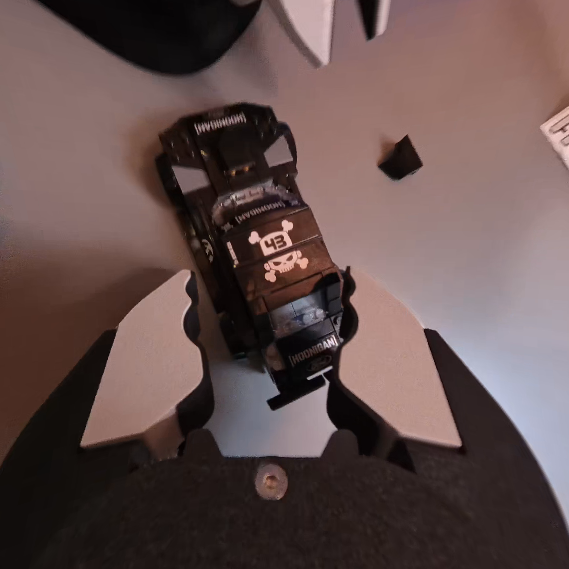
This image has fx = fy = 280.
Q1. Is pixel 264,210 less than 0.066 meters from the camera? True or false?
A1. false

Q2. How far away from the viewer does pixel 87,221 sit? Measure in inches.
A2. Maybe 6.1 inches.

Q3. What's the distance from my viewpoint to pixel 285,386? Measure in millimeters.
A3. Pixel 285,386 sits about 142 millimeters away.

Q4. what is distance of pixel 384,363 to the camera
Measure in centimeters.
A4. It's about 7.8 centimeters away.

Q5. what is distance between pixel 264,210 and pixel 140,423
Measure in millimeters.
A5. About 106 millimeters.

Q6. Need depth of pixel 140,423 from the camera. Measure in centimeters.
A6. The camera is 6.1 centimeters from pixel 140,423.

